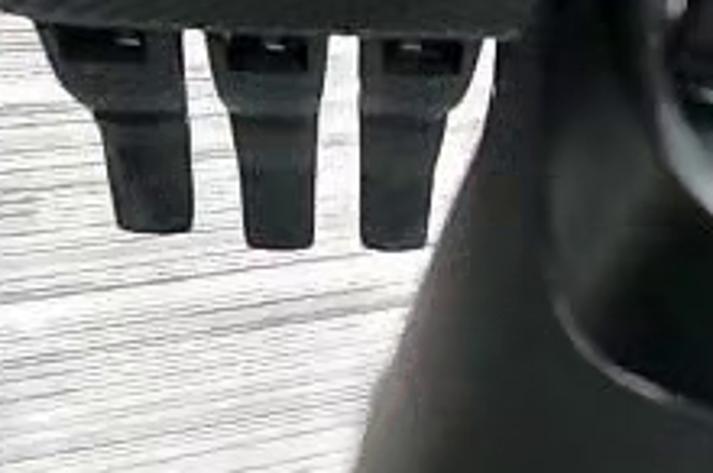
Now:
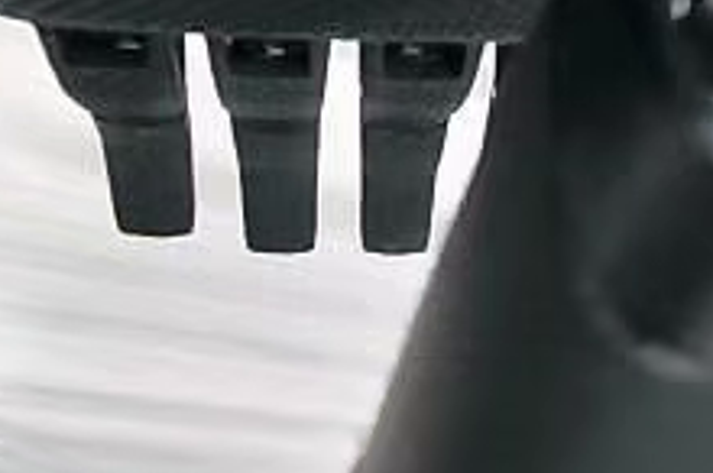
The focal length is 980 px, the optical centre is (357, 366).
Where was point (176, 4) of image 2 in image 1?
on the gripper
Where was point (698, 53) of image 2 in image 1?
on the gripper
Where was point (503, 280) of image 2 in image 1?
on the gripper
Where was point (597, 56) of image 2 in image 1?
on the gripper
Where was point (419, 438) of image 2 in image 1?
on the gripper
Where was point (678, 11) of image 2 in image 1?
on the gripper
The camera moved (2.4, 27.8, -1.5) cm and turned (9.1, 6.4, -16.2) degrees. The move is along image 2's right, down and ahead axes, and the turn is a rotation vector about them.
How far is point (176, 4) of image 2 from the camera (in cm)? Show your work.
In image 1: it moves with the camera, so can't triangulate
Estimated depth ~ 7.3 cm
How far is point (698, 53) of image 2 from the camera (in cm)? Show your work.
In image 1: it moves with the camera, so can't triangulate
Estimated depth ~ 5.5 cm
